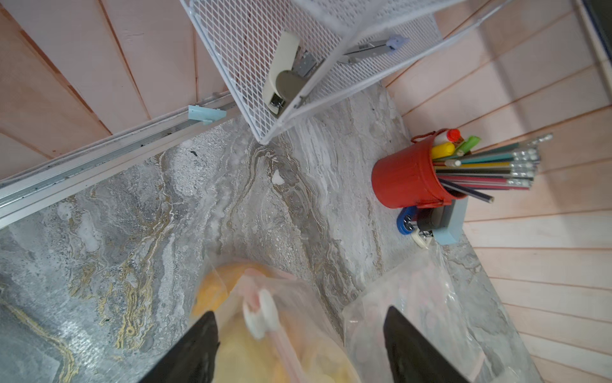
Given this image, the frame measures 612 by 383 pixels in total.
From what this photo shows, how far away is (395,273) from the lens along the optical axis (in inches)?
14.51

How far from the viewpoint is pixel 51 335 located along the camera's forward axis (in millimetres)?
201

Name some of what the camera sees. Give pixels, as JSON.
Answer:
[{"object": "white slider", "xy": [261, 313]}]

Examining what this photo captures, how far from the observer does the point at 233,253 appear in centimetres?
27.4

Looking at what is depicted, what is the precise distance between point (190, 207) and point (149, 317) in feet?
0.382

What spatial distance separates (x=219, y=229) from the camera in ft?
0.892

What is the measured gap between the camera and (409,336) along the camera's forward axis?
0.074 metres

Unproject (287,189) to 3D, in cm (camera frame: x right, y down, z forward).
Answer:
(-1.9, -0.8, 31.6)

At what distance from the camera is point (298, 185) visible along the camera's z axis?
0.324 metres

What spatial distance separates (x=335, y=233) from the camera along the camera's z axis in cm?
33.5

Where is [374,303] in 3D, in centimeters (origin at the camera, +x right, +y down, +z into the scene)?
(11.8, 16.1, 34.3)

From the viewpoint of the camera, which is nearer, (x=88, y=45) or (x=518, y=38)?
(x=88, y=45)

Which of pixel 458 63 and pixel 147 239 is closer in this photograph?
pixel 147 239

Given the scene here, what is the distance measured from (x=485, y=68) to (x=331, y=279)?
0.367 meters

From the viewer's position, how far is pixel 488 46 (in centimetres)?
29.8

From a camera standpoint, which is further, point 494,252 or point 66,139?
point 494,252

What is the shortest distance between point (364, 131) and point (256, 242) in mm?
265

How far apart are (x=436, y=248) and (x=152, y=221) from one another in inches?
18.65
